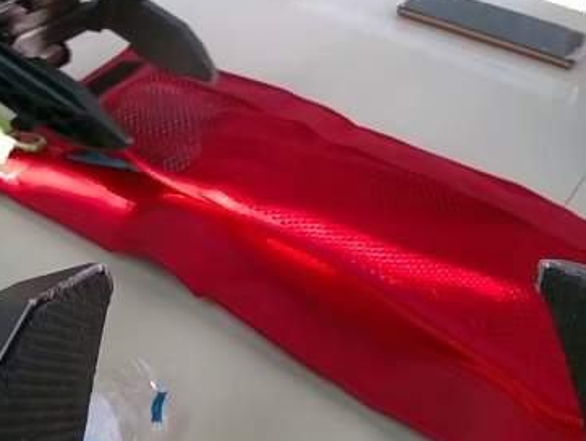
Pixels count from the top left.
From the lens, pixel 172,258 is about 279 mm away.
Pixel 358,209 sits 320 mm from the camera.
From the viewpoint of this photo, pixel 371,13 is 566 mm away.
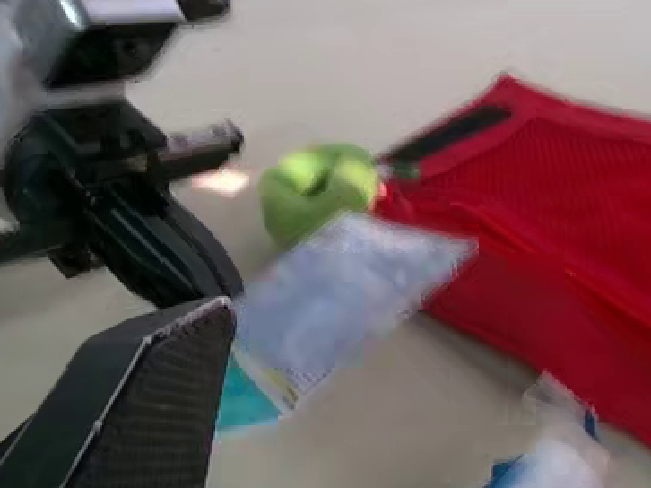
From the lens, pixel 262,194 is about 333 mm away.
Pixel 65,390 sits 70 mm from the camera.
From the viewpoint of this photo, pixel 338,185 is 316 mm away.
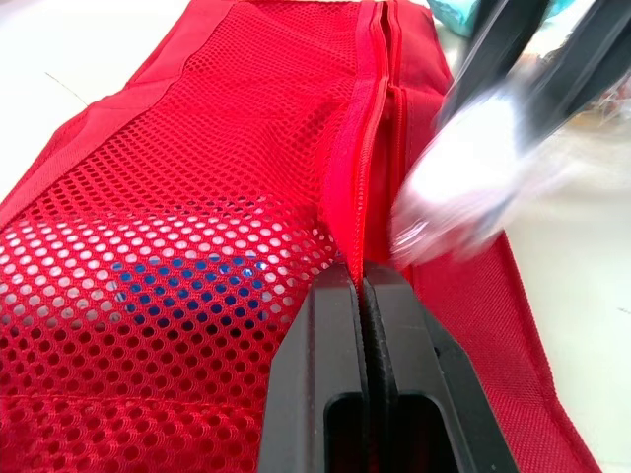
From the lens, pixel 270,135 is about 149 mm away.
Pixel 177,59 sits 200 mm from the camera.
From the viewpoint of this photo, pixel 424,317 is 66 mm away.
